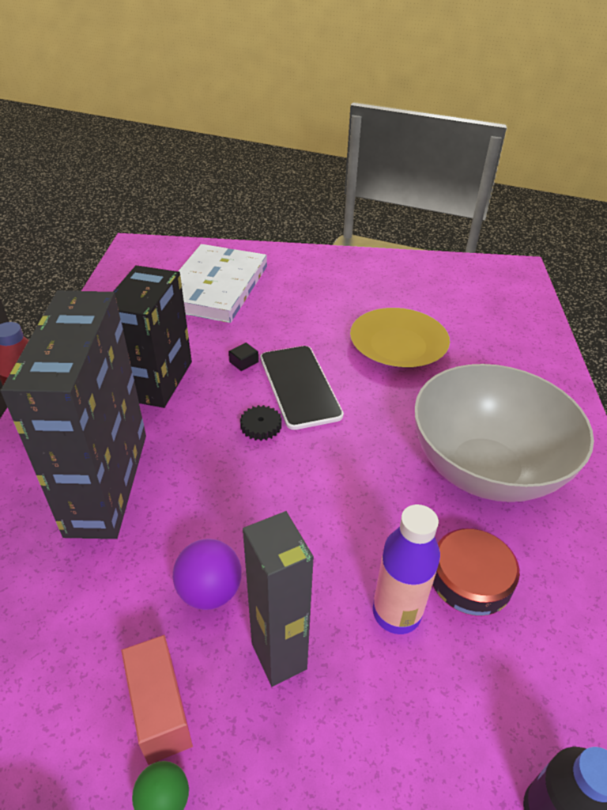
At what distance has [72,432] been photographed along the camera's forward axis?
21.69 inches

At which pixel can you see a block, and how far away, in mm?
(243, 356), 864 mm

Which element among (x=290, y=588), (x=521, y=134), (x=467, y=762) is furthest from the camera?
(x=521, y=134)

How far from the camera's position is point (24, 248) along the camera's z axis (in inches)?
107.93

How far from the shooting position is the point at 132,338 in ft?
2.44

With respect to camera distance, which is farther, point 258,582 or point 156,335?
point 156,335

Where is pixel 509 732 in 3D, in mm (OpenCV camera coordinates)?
(178, 282, 528)

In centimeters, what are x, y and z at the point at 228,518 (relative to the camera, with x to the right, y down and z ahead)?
(-8.4, 12.7, 68.7)

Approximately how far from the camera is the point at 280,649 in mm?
510

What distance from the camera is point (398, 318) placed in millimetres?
960

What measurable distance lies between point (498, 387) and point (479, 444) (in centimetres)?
7.9

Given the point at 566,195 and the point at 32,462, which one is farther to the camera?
the point at 566,195

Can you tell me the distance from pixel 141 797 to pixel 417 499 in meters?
0.41

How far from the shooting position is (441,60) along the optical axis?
122.02 inches

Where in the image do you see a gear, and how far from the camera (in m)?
(261, 422), 0.782 m

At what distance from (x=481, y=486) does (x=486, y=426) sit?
6.40 inches

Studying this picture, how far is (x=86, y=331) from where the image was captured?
1.902 feet

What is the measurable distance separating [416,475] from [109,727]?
41.8 cm

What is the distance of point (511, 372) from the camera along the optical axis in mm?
771
